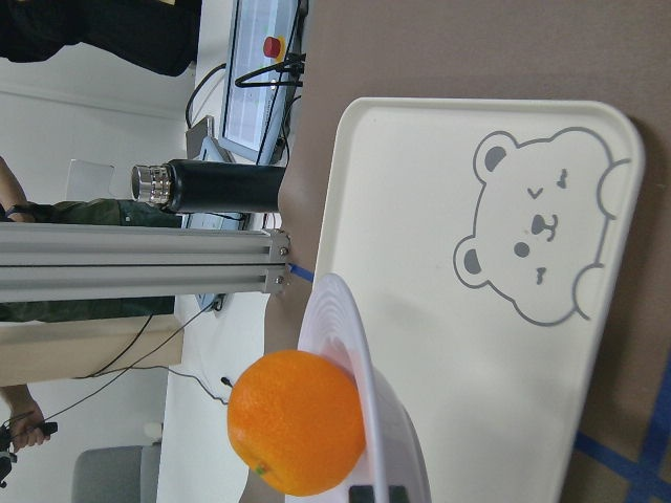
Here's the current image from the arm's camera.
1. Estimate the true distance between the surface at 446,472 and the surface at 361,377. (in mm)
205 mm
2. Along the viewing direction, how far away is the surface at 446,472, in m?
0.327 m
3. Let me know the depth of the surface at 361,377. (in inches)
6.5 in
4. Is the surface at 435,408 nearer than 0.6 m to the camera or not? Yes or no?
yes
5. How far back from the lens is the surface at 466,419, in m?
0.314 m
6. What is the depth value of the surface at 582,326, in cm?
25.4 cm
